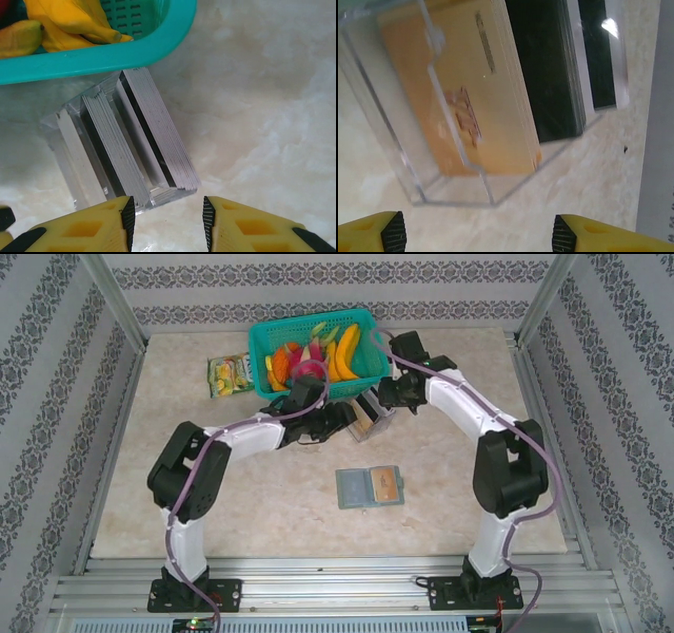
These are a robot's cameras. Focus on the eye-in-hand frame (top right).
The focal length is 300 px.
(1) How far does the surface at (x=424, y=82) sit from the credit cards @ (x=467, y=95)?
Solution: 2.2 cm
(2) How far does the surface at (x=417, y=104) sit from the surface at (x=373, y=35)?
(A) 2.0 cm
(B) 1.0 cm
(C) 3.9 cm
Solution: C
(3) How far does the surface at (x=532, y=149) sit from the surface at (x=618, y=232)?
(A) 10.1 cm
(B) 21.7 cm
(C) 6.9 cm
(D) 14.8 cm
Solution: C
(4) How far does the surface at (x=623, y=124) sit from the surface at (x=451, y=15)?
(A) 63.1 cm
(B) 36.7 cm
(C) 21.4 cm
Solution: B
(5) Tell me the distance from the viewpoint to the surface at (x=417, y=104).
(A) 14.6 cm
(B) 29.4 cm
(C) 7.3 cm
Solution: A
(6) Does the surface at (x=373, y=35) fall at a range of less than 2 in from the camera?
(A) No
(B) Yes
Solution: A
